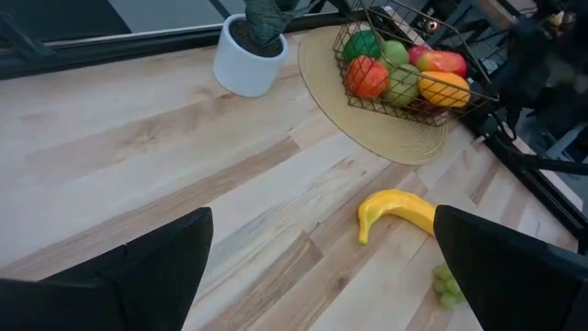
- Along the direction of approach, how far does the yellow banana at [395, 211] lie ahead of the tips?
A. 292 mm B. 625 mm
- A
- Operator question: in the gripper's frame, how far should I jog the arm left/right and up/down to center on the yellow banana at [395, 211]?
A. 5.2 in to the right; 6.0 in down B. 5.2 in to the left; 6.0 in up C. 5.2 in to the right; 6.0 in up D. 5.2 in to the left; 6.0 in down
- A
